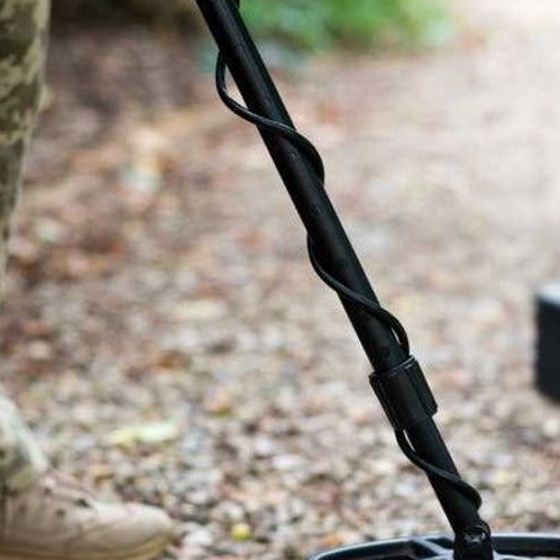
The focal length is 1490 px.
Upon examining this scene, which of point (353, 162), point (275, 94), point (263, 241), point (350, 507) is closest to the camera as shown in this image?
point (275, 94)

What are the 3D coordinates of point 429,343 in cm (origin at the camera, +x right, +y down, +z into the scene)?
(34, 15, 343)

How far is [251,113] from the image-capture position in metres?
1.55

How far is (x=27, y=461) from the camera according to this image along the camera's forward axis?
2.17 metres

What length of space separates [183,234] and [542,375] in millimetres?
1625

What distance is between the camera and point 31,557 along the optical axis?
2.15 m

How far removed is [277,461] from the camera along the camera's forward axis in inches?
107

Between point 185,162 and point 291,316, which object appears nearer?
point 291,316

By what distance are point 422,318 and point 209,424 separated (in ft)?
2.85

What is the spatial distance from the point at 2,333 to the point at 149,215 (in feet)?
3.79

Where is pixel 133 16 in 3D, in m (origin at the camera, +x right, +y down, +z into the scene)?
(-0.74, -1.33, 7.55)

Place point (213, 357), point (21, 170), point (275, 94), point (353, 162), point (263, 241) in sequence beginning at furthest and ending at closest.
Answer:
point (353, 162), point (263, 241), point (213, 357), point (21, 170), point (275, 94)

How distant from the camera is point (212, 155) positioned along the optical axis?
5329 mm

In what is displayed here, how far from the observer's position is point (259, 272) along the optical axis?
4.03m

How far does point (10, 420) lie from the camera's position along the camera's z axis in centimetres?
217

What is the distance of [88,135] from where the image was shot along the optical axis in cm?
551

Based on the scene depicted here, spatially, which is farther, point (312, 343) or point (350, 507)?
point (312, 343)

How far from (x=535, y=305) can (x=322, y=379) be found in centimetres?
49

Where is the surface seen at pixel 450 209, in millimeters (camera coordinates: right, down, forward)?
(516, -212, 4567)

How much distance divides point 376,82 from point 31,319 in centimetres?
328

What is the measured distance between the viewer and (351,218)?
14.8 feet

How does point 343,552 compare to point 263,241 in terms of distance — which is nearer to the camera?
point 343,552

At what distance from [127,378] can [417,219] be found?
4.91 feet
